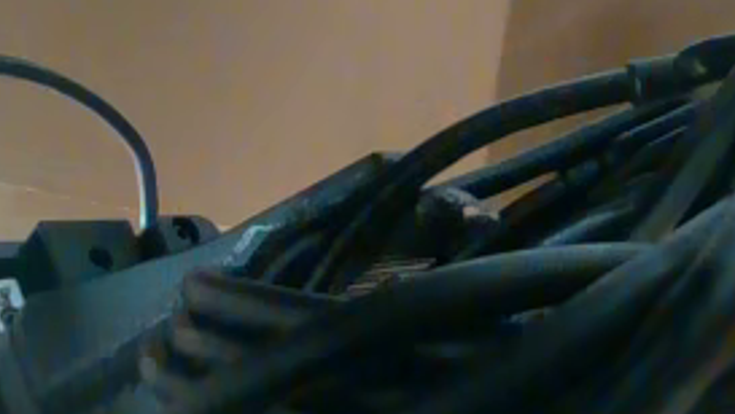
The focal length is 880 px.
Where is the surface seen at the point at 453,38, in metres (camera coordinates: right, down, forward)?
(0.098, -0.201, 1.055)

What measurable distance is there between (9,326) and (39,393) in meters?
0.018

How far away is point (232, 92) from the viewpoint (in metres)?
0.972

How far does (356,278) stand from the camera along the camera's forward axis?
14.0cm

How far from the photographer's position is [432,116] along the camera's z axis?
1039 mm

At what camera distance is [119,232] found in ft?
0.676

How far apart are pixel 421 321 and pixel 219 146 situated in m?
0.900

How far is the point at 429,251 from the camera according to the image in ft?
0.473

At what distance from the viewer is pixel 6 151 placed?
0.895 metres

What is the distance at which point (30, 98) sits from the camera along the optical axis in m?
0.907

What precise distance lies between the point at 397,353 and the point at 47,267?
0.420 ft

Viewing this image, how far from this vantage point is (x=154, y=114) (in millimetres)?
944

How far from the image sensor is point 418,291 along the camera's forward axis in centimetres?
8.5

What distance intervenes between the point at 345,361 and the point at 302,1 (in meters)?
0.956

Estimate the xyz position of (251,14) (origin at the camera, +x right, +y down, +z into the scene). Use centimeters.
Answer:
(-13.4, -22.1, 98.5)

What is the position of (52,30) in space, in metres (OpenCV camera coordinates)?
(-0.348, -0.194, 0.919)

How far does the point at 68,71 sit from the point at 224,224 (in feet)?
0.794
